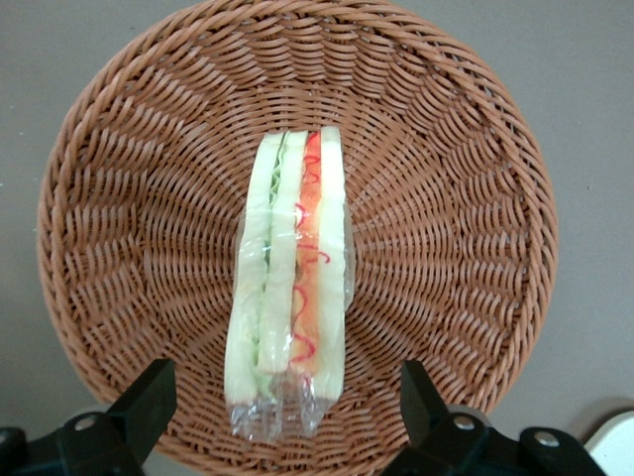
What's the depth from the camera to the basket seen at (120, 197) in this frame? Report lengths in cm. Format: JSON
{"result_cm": 23.9}
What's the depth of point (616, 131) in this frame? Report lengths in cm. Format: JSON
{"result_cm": 25.6}
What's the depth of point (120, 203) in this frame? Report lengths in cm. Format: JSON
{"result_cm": 24.2}
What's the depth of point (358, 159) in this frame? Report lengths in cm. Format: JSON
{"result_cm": 24.2}
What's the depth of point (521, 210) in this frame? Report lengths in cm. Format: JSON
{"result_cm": 21.2}
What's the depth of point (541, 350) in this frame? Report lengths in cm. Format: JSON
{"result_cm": 28.6}
